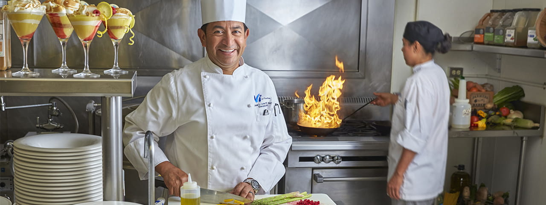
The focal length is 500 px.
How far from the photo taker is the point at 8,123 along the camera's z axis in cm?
320

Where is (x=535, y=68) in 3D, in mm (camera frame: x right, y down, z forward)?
(1649, -215, 3117)

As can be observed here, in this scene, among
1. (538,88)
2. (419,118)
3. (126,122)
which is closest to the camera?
(126,122)

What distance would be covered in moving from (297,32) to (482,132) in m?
1.35

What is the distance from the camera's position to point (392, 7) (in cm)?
344

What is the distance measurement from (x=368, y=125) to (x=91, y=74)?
2.33 meters

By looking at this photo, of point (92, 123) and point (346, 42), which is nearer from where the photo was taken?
point (92, 123)

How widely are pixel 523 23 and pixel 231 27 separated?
1.86m

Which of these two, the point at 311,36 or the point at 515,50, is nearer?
the point at 515,50

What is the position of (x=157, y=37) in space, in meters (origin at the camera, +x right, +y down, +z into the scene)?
(-0.76, -0.43, 3.29)

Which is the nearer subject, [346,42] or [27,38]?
[27,38]

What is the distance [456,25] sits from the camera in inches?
141

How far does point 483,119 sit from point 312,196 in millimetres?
1712

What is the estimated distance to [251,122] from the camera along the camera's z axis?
2066mm

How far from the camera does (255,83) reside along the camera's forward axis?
215cm

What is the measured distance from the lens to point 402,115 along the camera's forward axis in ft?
8.92

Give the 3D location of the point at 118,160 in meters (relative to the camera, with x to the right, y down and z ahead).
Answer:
(-0.43, 0.16, 1.39)

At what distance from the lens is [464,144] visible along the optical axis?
12.2ft

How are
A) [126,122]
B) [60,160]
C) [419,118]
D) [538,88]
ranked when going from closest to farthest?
[60,160] < [126,122] < [419,118] < [538,88]

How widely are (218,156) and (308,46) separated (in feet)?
5.28

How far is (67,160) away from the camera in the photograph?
4.35 ft

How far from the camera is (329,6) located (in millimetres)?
3420

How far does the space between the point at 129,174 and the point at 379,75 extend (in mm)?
1824
